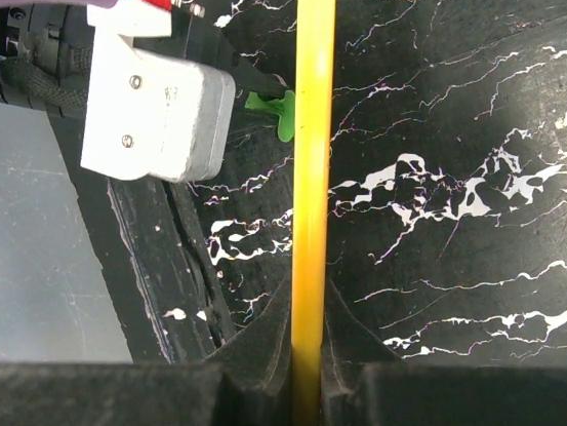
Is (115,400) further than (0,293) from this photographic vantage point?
No

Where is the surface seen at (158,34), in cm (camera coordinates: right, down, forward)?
(-4.0, -5.7, 14.6)

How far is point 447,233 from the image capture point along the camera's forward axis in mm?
320

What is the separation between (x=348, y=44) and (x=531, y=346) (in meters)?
0.258

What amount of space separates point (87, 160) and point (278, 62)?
227 millimetres

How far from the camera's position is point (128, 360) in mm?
509

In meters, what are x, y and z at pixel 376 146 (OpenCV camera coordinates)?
(0.071, -0.050, 0.334)

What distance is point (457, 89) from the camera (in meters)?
0.300

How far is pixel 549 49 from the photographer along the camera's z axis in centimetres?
27.1

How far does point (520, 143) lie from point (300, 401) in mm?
266

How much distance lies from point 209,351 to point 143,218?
0.152 metres

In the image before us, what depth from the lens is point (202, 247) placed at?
1.414ft

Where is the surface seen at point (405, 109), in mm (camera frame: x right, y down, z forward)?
(89, -75, 319)

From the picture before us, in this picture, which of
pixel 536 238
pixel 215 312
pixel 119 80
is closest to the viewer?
pixel 119 80

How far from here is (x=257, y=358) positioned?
0.261 feet

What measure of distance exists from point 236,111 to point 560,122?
20.5 cm

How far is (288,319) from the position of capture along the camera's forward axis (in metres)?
0.101

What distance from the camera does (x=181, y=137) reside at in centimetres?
15.4

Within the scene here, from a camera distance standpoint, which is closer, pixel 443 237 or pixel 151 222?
pixel 443 237

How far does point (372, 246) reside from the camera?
35.0 centimetres

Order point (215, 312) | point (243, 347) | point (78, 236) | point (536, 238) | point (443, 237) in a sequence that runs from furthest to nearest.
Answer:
point (78, 236) > point (215, 312) > point (443, 237) > point (536, 238) > point (243, 347)

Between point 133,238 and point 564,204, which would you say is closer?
point 564,204
